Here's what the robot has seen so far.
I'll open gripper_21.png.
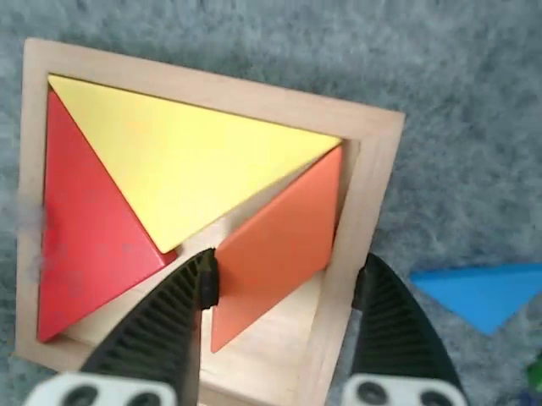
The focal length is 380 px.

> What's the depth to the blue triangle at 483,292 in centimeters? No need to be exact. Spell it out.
Thirteen centimetres.
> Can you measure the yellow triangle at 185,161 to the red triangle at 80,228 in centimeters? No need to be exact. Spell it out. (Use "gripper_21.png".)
Five centimetres.
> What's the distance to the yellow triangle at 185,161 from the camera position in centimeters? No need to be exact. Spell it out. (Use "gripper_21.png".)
Twelve centimetres.
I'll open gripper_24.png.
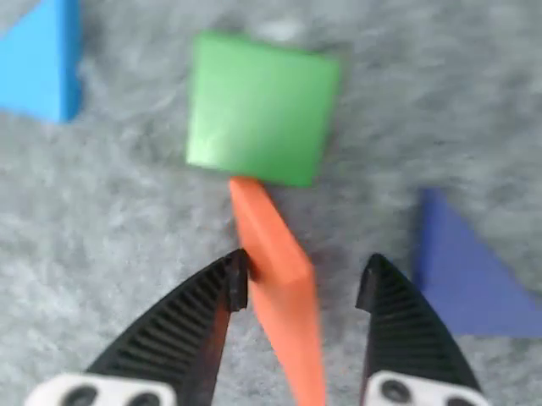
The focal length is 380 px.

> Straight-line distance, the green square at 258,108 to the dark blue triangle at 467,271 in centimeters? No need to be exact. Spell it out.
Eight centimetres.
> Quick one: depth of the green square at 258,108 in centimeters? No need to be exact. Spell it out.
Ten centimetres.
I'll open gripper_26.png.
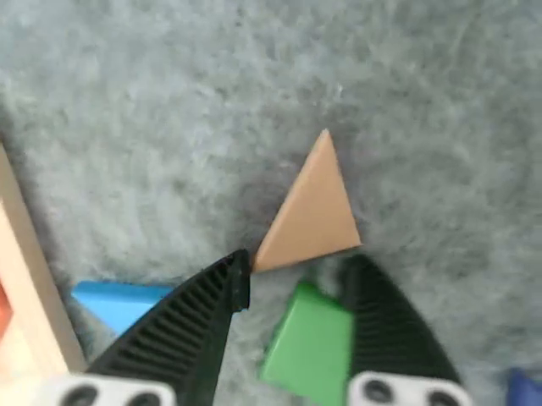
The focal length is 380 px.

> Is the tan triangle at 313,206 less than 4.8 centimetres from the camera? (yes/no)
No.
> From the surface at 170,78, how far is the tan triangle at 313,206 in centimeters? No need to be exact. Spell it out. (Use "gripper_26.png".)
Five centimetres.
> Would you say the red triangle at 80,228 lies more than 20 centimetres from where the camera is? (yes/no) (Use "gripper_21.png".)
No.
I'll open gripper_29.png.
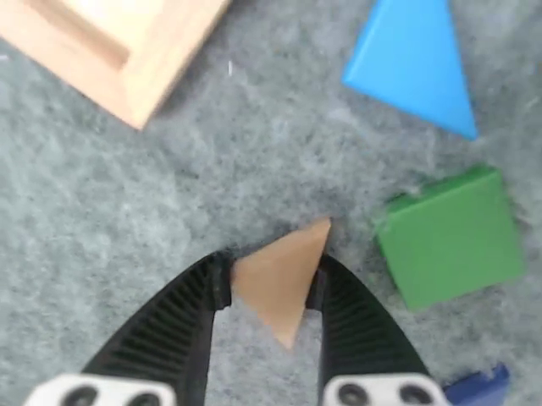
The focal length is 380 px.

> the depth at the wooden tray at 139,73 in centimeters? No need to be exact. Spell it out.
Nine centimetres.
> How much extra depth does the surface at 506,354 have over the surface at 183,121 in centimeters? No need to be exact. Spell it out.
Three centimetres.
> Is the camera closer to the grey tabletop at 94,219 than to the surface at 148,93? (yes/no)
No.
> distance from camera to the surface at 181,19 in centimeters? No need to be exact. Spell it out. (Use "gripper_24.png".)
Ten centimetres.
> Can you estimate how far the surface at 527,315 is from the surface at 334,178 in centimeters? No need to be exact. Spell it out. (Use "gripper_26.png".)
Seven centimetres.
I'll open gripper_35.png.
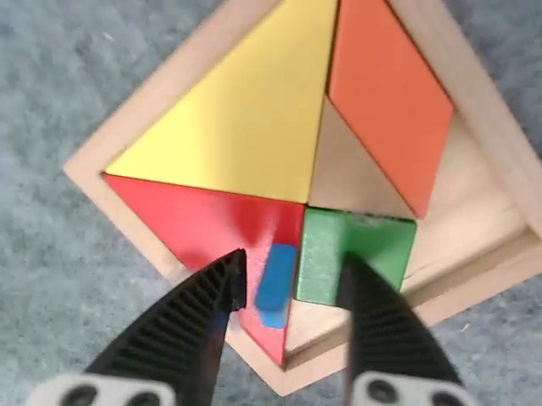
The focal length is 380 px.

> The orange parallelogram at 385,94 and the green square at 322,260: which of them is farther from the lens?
The green square.
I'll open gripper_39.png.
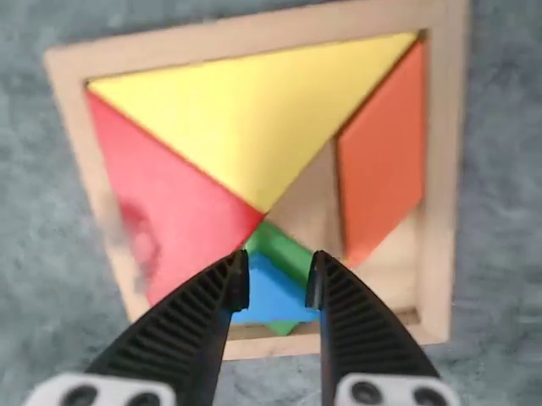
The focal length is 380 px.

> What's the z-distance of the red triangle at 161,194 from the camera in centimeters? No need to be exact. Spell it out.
Thirteen centimetres.
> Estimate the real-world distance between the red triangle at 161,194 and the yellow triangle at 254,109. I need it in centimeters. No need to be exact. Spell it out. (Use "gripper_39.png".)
Four centimetres.
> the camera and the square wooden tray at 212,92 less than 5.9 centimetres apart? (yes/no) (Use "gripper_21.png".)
No.
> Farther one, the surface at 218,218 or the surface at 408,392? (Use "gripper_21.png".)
The surface at 218,218.
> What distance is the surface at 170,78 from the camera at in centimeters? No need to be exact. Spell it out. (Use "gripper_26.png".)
Eleven centimetres.
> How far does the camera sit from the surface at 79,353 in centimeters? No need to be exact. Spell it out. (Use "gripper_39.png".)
Seventeen centimetres.
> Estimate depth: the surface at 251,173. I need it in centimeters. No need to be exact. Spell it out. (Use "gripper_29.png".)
Eleven centimetres.
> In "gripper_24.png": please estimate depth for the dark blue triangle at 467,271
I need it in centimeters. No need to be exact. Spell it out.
Eleven centimetres.
